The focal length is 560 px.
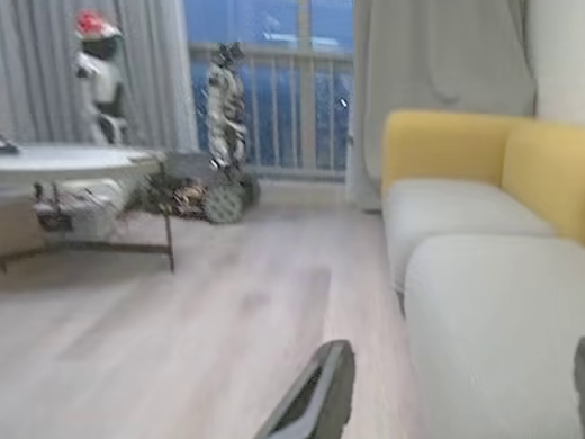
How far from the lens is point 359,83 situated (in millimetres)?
3528

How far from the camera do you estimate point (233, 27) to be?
3868mm

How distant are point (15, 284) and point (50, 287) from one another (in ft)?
0.438

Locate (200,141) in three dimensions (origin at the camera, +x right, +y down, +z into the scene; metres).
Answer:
(-0.531, -0.469, 3.823)

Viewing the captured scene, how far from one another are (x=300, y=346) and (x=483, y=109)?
6.992 feet

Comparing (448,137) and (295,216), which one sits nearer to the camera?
(448,137)

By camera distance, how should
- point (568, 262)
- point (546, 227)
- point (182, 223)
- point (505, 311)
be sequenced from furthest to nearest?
point (182, 223), point (546, 227), point (568, 262), point (505, 311)

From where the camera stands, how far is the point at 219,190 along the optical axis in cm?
327.6

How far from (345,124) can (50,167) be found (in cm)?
211.7

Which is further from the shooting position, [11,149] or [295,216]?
[295,216]

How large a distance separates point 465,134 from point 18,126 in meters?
2.369

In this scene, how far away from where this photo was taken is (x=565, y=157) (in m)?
1.812

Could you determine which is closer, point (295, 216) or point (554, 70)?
point (554, 70)

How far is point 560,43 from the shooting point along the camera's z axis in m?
2.736

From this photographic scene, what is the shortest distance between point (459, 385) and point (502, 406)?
127 mm

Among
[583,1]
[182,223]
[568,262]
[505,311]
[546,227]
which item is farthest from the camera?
[182,223]

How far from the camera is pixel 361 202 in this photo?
11.717 feet

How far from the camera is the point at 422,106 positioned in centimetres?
336.3

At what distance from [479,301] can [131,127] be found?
119.03 inches

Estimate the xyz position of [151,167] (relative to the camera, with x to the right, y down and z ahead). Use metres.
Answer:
(-0.500, -0.185, 2.350)

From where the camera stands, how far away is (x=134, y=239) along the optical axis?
2982mm

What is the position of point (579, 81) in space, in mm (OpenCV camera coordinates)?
(1328, -667, 2450)

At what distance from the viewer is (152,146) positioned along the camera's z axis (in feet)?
12.387
